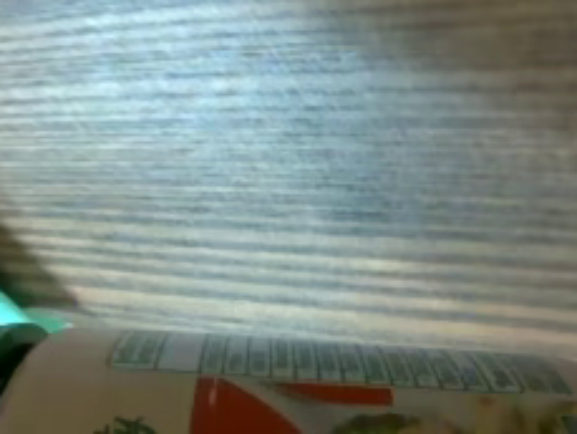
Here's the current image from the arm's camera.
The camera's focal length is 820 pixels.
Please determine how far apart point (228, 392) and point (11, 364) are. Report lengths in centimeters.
The real-world distance between point (228, 392) and point (11, 364) is approximately 2.4 cm.

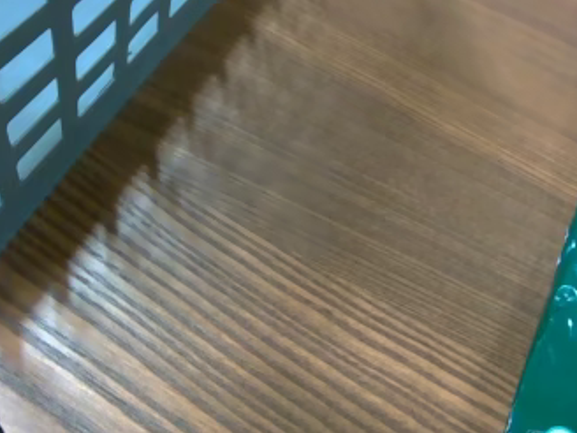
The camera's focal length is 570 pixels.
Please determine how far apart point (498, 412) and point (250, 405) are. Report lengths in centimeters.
The real-world distance between point (498, 412) and point (250, 405) is approximately 11.1 cm.

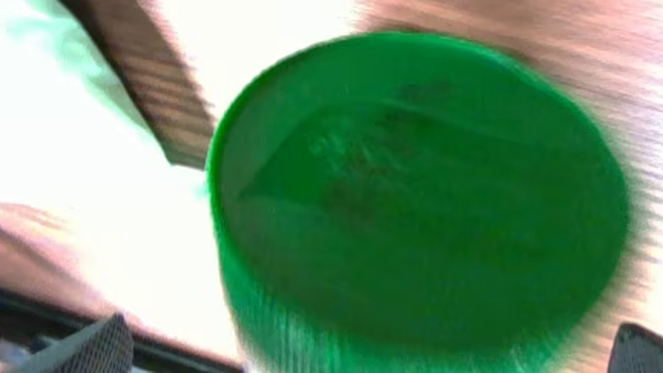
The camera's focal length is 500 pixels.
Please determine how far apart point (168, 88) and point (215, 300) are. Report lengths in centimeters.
The real-world distance between point (168, 88) and point (215, 300) is approximately 12.8 cm.

